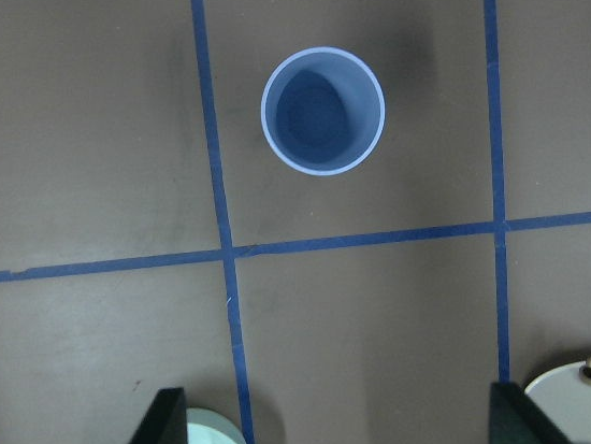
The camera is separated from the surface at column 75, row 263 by 43.7 cm.
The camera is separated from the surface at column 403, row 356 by 45.2 cm.
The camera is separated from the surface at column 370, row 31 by 40.6 cm.
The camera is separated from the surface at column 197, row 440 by 46.2 cm.
